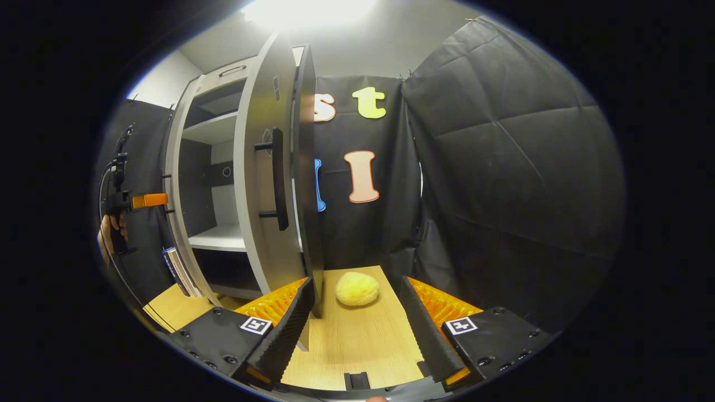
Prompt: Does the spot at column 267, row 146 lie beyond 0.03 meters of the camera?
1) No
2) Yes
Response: 2

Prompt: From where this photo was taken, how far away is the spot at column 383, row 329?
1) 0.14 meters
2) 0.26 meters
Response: 1

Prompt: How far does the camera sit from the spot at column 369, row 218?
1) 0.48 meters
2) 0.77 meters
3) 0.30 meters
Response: 3

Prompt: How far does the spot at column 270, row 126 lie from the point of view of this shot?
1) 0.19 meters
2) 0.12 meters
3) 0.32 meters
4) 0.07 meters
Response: 4

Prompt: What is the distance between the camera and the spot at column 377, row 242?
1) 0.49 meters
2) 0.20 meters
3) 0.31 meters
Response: 3

